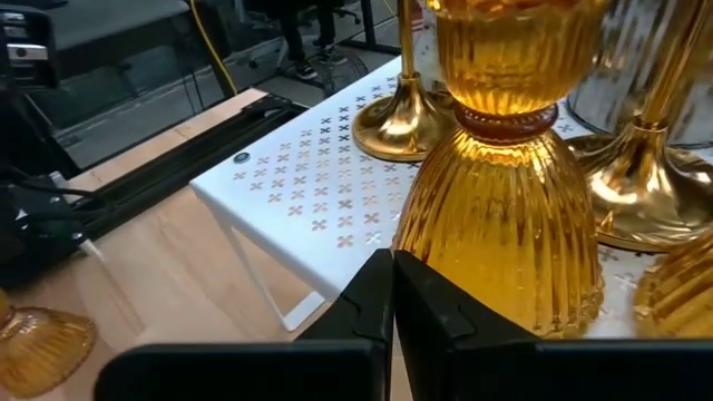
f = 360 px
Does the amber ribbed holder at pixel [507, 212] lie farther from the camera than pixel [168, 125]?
No

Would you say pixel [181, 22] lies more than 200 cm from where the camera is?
No

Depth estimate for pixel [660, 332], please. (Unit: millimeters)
Approximately 100 mm

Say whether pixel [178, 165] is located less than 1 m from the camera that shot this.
Yes

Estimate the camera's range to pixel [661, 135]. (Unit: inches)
Approximately 5.3 in

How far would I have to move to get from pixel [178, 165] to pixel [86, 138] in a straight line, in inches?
Approximately 115.5 in

